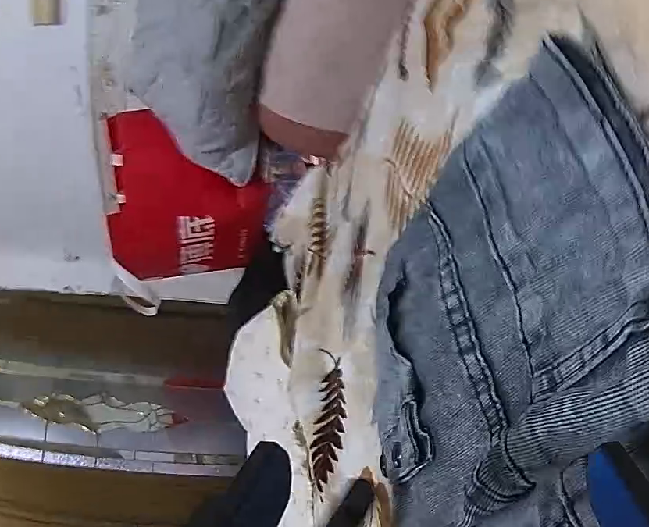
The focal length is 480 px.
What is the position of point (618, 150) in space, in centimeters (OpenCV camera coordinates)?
(10.3, -4.4, 14.6)

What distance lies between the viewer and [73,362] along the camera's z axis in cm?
142.3

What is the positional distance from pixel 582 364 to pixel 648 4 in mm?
154

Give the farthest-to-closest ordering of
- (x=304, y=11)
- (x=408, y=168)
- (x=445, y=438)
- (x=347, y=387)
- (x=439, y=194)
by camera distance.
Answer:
(x=304, y=11)
(x=347, y=387)
(x=408, y=168)
(x=439, y=194)
(x=445, y=438)

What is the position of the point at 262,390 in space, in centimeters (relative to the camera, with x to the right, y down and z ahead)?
(-11.7, 22.7, 85.1)

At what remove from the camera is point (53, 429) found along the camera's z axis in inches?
50.69

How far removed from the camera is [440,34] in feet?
1.343

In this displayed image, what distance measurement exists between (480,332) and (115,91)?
3.658ft

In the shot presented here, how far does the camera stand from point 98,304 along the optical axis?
61.03 inches

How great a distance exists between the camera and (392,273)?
0.291 meters

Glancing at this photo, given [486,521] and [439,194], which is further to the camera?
[439,194]

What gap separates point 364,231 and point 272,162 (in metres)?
0.399

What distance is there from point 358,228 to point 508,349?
41.1 centimetres

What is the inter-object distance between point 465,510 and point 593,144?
16.0 cm

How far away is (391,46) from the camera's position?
58.6 centimetres

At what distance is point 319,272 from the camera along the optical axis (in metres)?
0.750

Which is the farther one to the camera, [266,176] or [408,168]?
[266,176]

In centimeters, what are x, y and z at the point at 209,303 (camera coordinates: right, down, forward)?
(-40.8, 13.2, 166.4)

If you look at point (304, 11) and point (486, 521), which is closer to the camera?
point (486, 521)

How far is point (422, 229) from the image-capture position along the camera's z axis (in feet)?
0.860

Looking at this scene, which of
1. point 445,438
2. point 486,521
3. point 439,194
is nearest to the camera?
point 486,521

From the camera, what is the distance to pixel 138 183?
893 millimetres

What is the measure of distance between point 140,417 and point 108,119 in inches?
35.16
